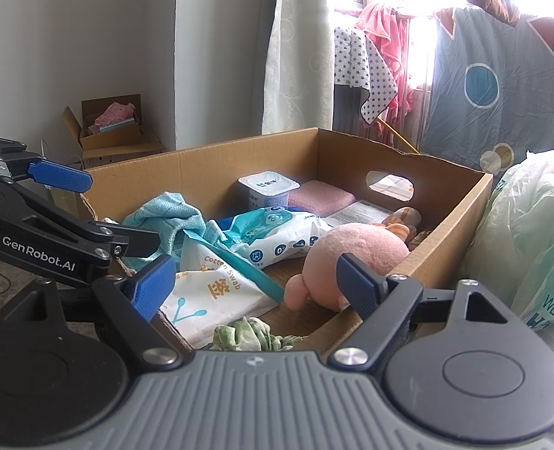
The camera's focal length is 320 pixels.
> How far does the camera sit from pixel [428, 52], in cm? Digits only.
135.6
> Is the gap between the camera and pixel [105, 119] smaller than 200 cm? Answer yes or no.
yes
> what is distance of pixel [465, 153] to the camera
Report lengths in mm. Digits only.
1240
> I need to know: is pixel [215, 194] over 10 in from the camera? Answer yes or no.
yes
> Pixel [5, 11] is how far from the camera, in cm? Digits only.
68.3
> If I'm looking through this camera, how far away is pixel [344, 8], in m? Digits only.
1.669
